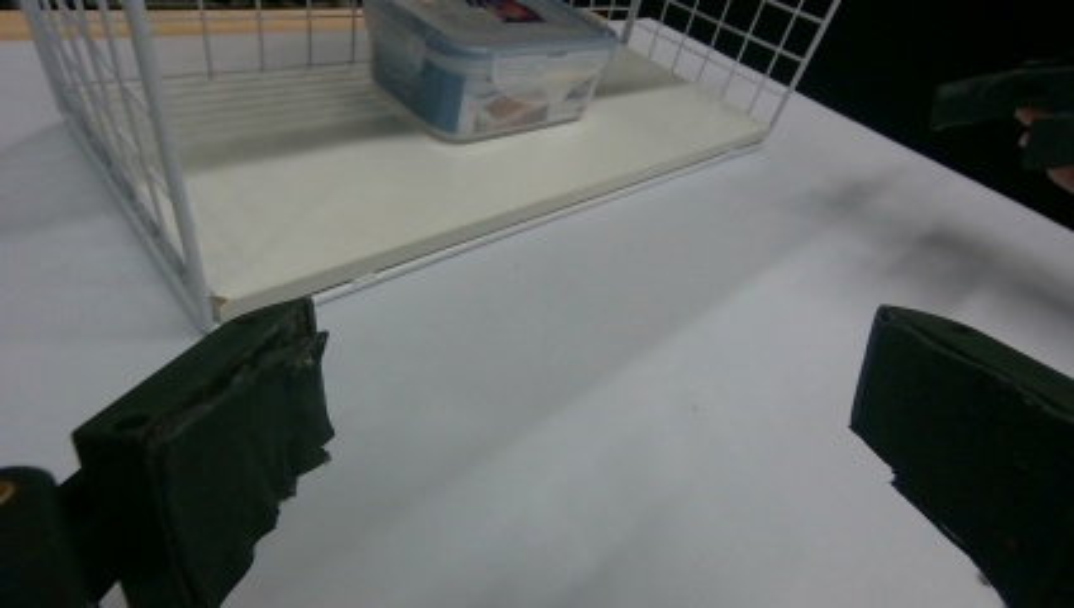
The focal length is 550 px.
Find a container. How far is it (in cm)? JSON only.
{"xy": [490, 67], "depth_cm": 25.6}
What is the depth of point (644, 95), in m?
0.400
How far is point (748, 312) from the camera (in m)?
0.261
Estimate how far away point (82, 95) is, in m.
0.227
